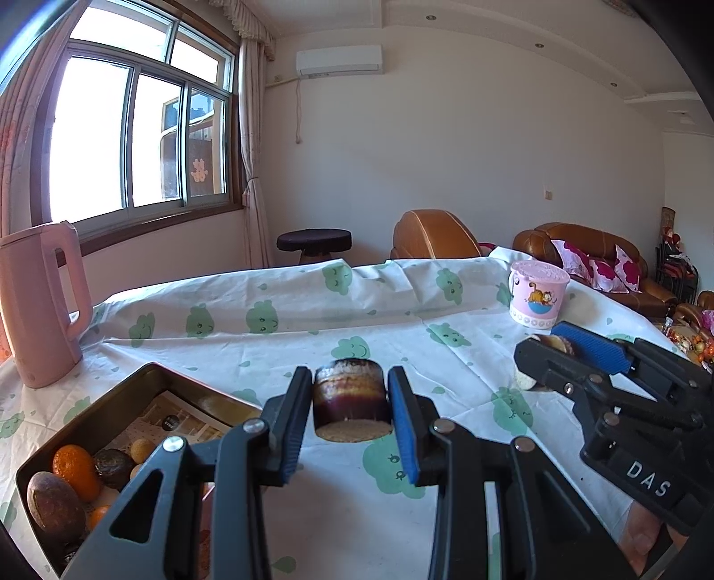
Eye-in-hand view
- So which is further, the pink cartoon cup @ column 538, row 301 or the spot at column 465, row 296?
- the spot at column 465, row 296
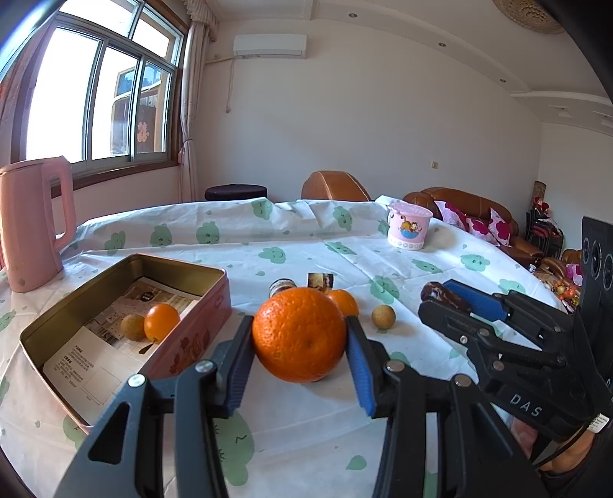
- So which is further, the longan @ column 131, row 326 or the big orange @ column 299, row 333?
- the longan
